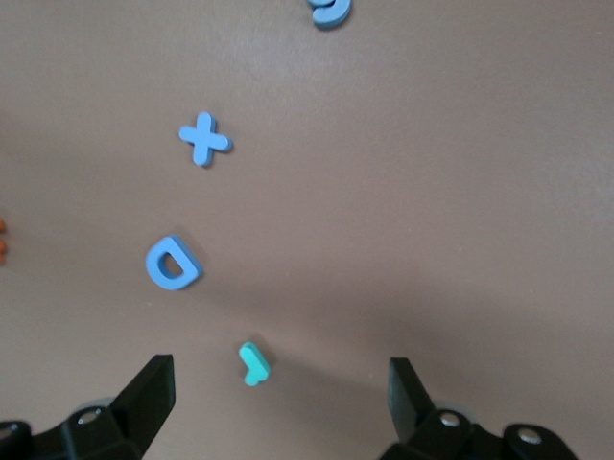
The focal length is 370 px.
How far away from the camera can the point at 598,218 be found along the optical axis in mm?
211

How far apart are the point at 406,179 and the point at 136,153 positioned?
166mm

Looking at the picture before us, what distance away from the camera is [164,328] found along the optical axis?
248 mm

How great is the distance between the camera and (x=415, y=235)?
223 mm

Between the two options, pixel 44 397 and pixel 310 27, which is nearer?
pixel 310 27

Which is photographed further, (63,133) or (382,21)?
(63,133)

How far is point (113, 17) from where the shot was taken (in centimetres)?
22.0

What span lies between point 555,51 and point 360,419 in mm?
248

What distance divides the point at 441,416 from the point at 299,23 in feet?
0.676

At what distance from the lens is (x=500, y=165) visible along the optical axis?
0.695 ft

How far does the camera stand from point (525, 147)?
20.9 cm

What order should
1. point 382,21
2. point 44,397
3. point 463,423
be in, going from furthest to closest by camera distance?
1. point 44,397
2. point 382,21
3. point 463,423

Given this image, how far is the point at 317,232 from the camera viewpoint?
228 mm

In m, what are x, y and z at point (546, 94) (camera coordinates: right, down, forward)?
(0.131, -0.076, 0.204)

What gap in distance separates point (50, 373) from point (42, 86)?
0.639 ft

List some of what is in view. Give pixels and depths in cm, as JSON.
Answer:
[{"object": "blue plus", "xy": [203, 139], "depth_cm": 21.8}]

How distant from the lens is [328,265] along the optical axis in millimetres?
230

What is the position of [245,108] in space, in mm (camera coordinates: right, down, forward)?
(-38, -73, 221)
